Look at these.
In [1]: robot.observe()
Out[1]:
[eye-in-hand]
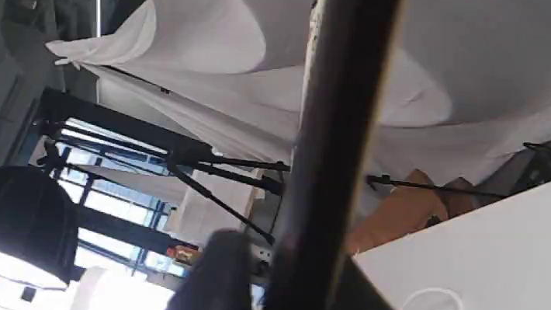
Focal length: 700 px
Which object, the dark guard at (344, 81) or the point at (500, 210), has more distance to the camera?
point at (500, 210)
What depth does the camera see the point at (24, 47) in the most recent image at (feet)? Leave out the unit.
21.2
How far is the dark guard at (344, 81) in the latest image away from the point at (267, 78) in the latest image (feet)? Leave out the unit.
8.1
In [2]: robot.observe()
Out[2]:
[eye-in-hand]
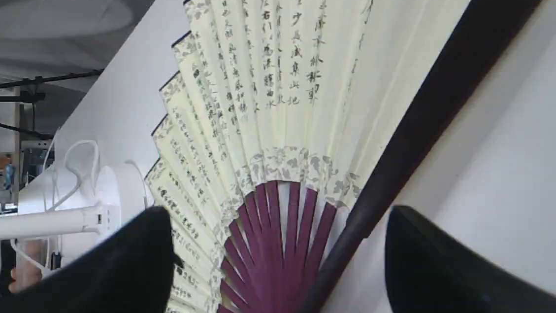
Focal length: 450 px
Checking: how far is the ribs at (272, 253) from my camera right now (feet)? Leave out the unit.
1.0
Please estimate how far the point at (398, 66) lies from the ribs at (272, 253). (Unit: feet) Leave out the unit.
0.5
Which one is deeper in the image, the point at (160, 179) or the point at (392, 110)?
point at (160, 179)
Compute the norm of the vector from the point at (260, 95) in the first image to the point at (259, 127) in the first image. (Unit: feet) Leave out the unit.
0.9
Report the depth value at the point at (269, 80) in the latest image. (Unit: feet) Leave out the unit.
1.0
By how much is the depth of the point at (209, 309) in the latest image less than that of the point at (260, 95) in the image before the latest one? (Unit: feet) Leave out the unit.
7.4
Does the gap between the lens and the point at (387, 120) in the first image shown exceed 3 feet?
Yep.
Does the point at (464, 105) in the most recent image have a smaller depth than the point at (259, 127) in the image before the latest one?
Yep.
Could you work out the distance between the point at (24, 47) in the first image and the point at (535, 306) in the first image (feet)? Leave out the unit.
21.1
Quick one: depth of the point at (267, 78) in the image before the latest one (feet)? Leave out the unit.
8.3
